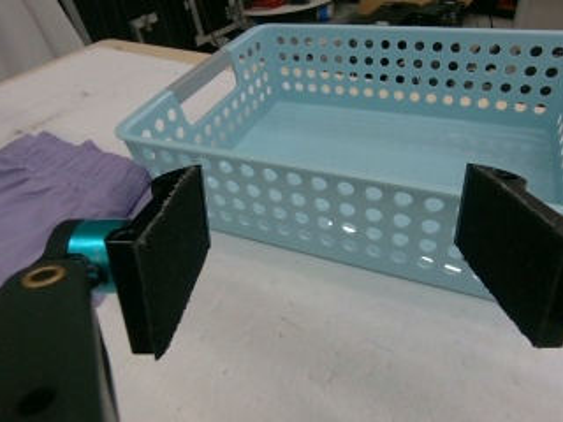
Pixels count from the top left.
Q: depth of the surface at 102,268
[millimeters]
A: 81
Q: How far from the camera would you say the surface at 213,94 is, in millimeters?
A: 470
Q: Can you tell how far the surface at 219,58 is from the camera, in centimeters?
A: 33.0
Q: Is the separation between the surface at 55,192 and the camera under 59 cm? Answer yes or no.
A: Yes
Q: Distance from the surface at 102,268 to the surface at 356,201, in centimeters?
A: 14.3
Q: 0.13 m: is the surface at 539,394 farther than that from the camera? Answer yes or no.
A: Yes
